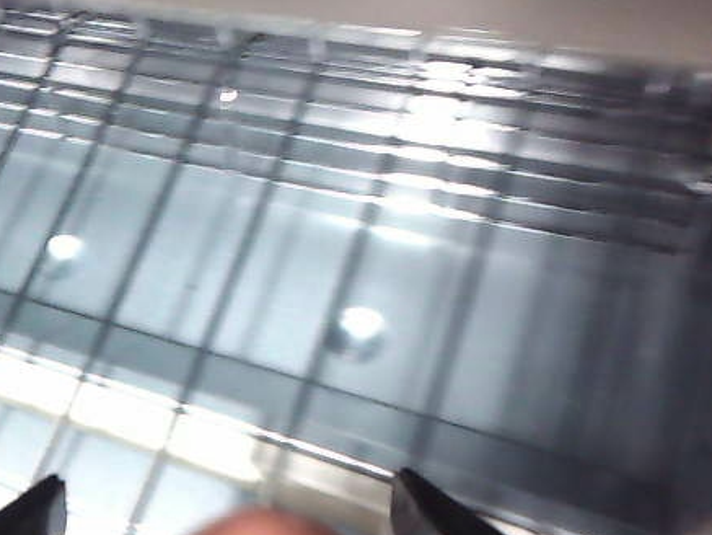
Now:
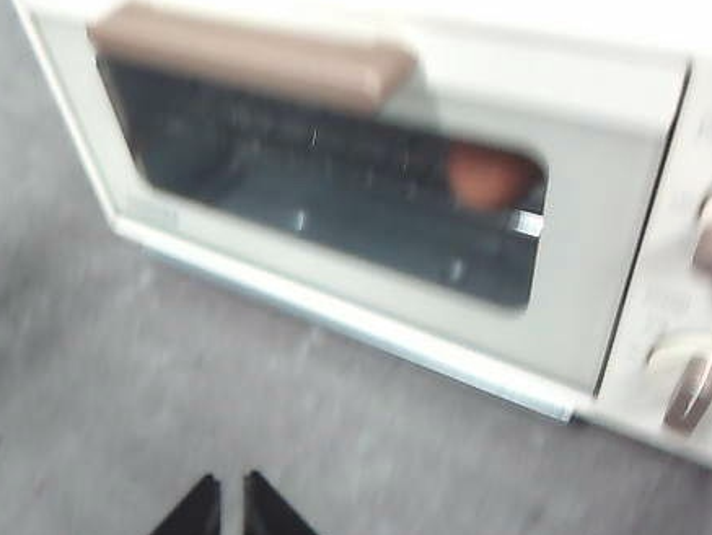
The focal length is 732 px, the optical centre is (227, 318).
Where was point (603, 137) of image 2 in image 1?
out of view
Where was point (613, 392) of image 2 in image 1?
out of view
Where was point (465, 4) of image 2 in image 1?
out of view
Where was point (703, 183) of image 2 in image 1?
out of view
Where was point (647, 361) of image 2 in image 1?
out of view
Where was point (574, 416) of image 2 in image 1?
out of view
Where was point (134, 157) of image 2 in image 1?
out of view
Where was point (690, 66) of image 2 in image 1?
out of view
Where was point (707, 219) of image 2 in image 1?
out of view
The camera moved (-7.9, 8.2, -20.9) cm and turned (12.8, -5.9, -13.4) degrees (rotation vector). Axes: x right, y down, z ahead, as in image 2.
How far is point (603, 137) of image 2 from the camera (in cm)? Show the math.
Match in image 1: out of view, so can't triangulate
Depth by eye ≈ 22.8 cm
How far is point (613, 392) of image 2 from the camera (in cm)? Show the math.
Match in image 1: out of view, so can't triangulate
Depth by eye ≈ 30.3 cm
